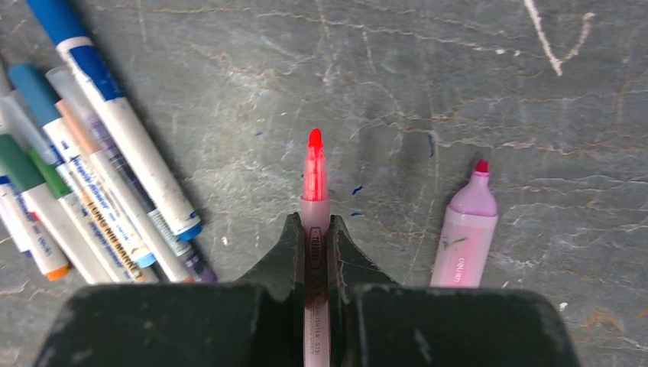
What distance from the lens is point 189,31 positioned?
0.158 m

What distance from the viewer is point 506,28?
0.460ft

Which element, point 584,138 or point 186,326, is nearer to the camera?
point 186,326

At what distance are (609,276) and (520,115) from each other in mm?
98

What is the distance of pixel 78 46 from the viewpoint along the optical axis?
6.12 inches

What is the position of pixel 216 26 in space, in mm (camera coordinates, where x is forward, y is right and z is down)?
(156, -50, -75)

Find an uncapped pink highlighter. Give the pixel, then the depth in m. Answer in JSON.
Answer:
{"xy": [467, 225], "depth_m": 0.155}

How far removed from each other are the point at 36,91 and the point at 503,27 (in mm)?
226

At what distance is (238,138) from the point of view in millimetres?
172

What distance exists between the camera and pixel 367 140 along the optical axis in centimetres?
16.3

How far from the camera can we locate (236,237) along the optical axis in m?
0.190

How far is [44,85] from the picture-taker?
0.169 m

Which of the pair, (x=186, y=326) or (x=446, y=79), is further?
(x=446, y=79)

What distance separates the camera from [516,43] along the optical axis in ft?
0.464

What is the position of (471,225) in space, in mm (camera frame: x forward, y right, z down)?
(155, 70, 19)

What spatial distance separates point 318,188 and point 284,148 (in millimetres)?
53

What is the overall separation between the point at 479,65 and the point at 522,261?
10.3 centimetres

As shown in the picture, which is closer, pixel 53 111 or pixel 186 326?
pixel 186 326

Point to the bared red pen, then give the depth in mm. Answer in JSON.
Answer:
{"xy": [313, 172], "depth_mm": 125}
